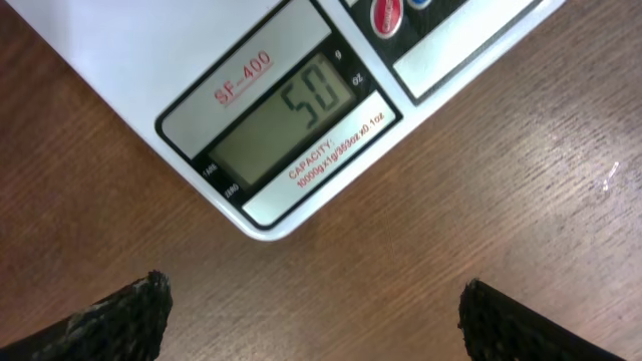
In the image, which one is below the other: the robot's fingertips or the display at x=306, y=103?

The robot's fingertips.

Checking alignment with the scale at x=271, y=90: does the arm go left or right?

Left.

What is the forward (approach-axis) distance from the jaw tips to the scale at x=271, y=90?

4.1 centimetres.

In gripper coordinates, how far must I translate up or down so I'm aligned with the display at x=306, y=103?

Up: 4.7 centimetres.

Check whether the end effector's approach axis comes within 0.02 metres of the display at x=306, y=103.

Nope.

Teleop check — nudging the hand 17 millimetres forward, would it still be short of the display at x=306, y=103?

Yep.

